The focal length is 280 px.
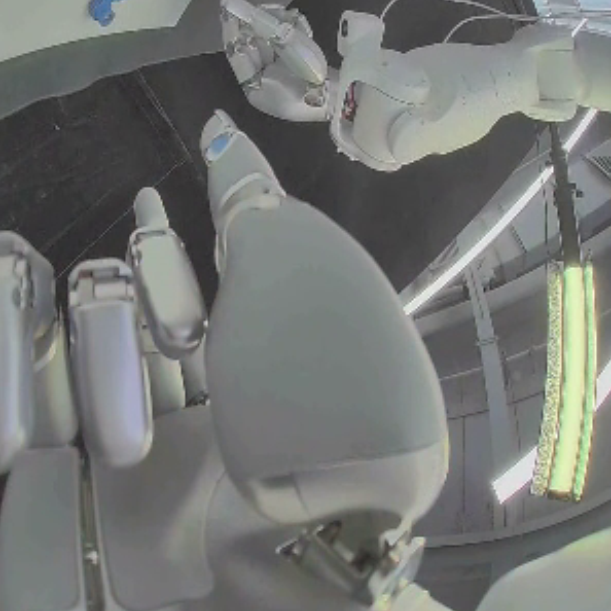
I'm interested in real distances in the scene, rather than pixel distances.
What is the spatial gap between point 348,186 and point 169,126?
0.684 meters

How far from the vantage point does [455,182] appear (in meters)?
1.108

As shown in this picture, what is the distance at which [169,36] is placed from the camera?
11.22 inches

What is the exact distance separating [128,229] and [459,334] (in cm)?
305.9

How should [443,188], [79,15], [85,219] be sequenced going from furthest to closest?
[443,188], [85,219], [79,15]

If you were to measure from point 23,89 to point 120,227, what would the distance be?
0.574m

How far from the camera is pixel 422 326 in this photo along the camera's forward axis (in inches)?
120.58

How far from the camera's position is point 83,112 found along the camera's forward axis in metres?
0.510

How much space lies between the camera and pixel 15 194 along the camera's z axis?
39.7 centimetres

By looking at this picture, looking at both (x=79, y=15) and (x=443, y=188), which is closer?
(x=79, y=15)

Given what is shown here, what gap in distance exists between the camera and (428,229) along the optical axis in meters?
1.196

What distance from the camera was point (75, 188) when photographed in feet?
1.733

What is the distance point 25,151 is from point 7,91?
0.531 m

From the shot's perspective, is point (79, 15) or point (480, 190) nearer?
point (79, 15)

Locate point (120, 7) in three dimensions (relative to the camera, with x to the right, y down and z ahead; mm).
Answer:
(-175, -240, 164)

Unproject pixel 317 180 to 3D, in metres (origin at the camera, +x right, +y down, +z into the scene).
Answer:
(0.056, -0.372, 1.002)

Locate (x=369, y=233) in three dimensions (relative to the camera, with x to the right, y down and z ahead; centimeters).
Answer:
(27.3, -23.2, 115.3)

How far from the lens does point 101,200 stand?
595 mm

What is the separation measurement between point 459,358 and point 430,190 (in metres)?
2.016

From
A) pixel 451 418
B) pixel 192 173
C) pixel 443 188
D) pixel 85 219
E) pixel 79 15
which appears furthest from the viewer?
pixel 451 418

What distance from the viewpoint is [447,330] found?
292.0 cm

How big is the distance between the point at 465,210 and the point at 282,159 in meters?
0.886

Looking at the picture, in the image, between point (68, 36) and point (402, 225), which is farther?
point (402, 225)
